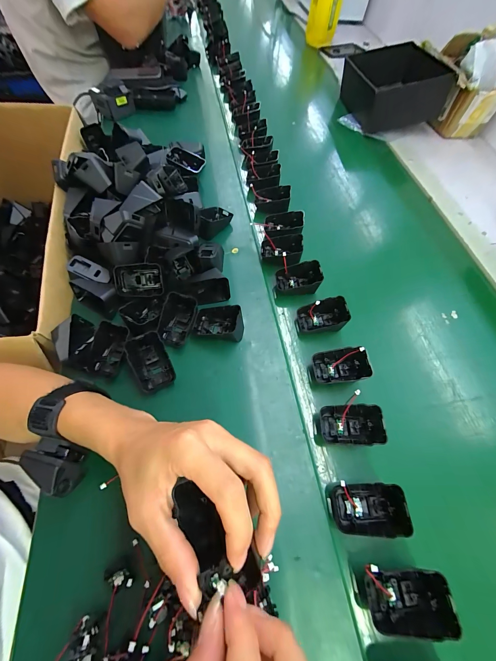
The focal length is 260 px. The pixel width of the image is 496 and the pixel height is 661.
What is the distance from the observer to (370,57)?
0.727 m

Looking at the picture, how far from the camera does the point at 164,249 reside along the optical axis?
1.285 ft

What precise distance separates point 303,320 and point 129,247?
272mm

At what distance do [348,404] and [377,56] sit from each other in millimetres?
979

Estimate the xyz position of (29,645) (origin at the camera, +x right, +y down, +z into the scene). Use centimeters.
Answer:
(-19.0, 27.5, 22.7)

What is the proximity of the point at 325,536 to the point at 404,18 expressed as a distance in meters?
1.727

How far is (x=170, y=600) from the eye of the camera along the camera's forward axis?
0.768 ft

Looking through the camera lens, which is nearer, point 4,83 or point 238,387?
point 238,387

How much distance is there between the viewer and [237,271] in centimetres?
43.3

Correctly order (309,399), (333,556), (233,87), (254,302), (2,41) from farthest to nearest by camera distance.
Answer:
(2,41), (233,87), (254,302), (309,399), (333,556)

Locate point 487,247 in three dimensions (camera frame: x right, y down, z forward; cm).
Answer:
(45.7, -15.7, 49.6)

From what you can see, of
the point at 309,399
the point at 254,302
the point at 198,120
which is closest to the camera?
the point at 309,399

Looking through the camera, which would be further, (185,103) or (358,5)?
(358,5)

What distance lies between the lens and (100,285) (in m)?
0.367

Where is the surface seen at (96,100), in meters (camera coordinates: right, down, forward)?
(-0.368, -0.556, 0.631)

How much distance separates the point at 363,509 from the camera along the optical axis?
0.279 m

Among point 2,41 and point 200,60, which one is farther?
point 2,41

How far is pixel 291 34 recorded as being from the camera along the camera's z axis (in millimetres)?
1155

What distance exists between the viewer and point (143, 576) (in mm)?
247

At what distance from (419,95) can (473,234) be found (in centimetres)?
39.1

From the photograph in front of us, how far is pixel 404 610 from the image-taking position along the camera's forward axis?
241 millimetres

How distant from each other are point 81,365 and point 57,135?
1.713ft

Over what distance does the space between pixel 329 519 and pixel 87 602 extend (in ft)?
0.835
